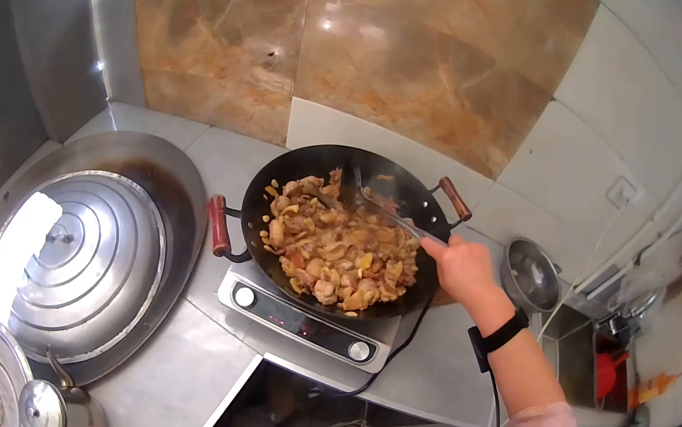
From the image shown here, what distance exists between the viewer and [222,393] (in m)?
0.44

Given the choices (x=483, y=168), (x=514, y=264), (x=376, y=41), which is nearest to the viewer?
(x=376, y=41)

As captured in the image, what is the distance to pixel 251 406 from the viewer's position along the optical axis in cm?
100.2

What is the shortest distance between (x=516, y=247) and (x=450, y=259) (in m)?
0.60

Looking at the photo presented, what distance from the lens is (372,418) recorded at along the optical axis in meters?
1.04

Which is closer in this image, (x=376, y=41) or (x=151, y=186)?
(x=376, y=41)

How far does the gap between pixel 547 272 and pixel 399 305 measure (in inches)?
25.33

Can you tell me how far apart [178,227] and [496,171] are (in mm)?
899

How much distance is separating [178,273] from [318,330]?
0.44 meters

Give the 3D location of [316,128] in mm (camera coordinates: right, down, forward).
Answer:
(-67, -252, 860)

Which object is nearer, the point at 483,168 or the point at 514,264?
the point at 483,168

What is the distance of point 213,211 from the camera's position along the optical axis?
45.3 centimetres

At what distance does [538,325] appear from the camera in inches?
28.89

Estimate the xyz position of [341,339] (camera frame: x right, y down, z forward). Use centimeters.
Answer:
(0.4, 22.0, 49.4)

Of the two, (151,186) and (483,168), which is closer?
(483,168)

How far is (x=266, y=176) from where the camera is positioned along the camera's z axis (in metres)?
0.57

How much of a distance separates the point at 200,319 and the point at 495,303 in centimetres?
52.6

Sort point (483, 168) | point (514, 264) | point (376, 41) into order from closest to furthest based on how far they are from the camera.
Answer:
point (376, 41)
point (483, 168)
point (514, 264)

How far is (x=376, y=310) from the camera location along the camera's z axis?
1.667 feet

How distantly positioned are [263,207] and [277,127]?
387 mm

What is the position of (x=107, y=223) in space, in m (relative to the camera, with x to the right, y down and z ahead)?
(-0.661, 0.004, 0.664)

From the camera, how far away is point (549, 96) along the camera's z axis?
0.54m

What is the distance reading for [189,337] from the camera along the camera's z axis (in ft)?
1.61
